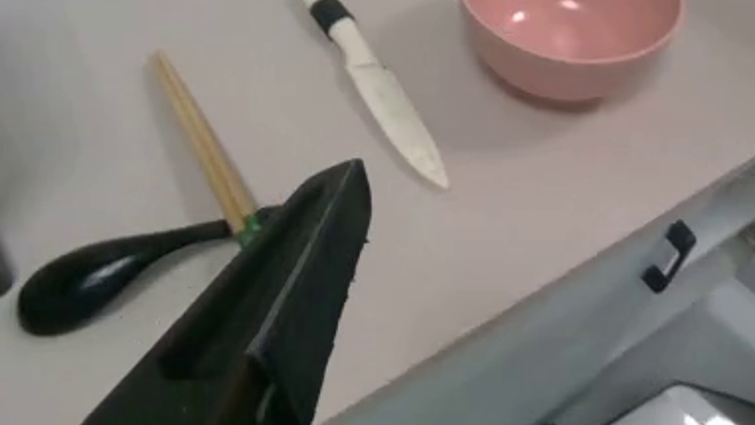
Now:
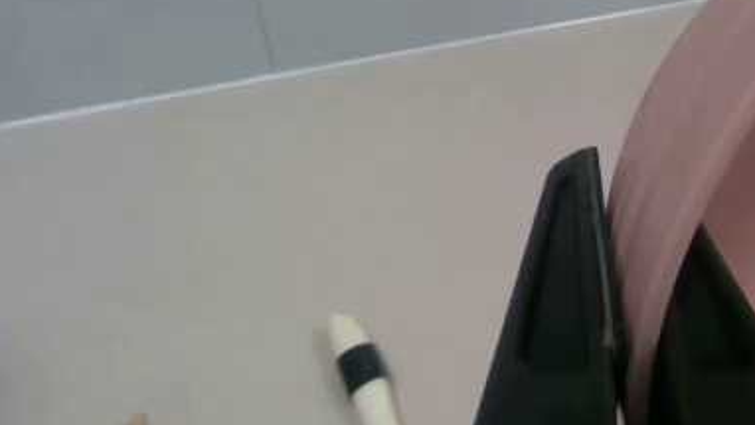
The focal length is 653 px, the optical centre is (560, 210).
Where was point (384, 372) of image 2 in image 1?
[348, 13]
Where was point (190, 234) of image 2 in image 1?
out of view
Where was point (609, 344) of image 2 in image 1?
on the gripper
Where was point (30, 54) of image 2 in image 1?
out of view
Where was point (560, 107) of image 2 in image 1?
out of view
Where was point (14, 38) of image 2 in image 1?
out of view
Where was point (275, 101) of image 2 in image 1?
out of view
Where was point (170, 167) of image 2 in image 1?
out of view
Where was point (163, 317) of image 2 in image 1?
out of view
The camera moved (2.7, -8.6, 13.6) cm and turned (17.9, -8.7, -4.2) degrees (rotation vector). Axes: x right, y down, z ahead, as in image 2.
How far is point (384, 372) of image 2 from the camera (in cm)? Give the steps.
Same point in image 1: (348, 13)
Lens distortion: small
Corrected for the turn = (348, 13) rotated by (-17.9, 8.7, 4.2) degrees = (467, 216)
Disparity in y = 216 - 372 = -156 px
Pixels from centre = 216 - 210 = 6 px
Depth = (focal length * move down - pixels from centre * move ahead) / disparity = (653 * (-8.6) - 6 * 13.6) / (-156) = (-5615.8 - 81.6) / (-156) = -5697.4 / (-156) = 36.5 cm
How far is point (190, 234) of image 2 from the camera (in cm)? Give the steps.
Same point in image 1: out of view, so can't triangulate
Depth by eye ~ 44.5 cm
